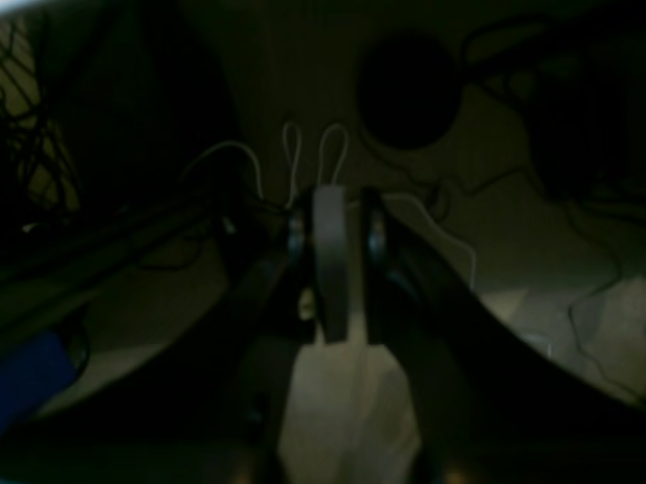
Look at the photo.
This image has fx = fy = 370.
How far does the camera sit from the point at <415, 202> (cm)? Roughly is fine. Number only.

52

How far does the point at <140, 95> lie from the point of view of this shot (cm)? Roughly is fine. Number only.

48

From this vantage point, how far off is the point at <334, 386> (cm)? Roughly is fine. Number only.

60

